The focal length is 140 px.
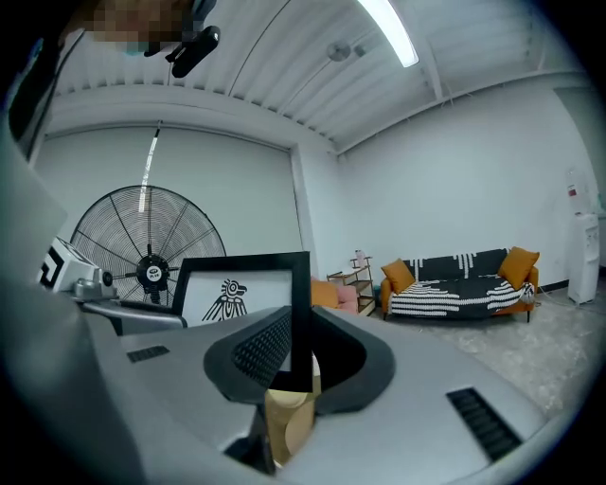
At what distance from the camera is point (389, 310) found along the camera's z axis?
1.408 m

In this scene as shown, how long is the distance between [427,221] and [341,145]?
1935 millimetres

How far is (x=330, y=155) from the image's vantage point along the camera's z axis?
2.430 meters

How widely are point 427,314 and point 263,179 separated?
2.380 m

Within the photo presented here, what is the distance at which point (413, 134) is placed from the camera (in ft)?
4.985

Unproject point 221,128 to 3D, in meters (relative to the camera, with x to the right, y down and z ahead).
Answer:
(-0.997, -1.339, 1.329)

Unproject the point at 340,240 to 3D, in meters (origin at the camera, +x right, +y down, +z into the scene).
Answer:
(0.547, 0.013, 2.102)

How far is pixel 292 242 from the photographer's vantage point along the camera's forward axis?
5.855ft

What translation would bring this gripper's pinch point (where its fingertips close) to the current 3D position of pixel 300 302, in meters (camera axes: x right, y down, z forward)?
(0.004, -0.003, 0.000)

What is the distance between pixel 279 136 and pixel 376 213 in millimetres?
1838

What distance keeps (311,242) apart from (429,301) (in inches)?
57.94

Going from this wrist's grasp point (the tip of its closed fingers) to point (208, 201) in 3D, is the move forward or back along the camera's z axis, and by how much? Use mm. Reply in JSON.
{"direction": "forward", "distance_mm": 1126}

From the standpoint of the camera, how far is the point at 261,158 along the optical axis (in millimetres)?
1695

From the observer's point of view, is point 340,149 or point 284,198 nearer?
point 284,198

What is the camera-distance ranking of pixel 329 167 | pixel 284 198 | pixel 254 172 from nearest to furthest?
1. pixel 254 172
2. pixel 284 198
3. pixel 329 167

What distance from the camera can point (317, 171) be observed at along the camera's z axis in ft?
6.778

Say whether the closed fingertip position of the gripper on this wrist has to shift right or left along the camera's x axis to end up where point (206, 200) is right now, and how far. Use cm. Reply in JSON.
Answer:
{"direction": "left", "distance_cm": 94.0}

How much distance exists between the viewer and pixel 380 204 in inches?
81.45

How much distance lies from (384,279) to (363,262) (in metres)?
0.432

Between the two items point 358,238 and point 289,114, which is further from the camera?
point 358,238

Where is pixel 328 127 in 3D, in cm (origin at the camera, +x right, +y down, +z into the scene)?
(40.1, -184.7, 199.8)

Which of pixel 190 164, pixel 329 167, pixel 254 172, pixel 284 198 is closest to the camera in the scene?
pixel 190 164

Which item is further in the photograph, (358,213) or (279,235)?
(358,213)

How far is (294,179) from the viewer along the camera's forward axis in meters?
1.961

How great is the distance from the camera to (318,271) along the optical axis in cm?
170.5

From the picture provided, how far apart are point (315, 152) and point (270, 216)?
1378 mm

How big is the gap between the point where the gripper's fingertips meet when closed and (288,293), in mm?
12
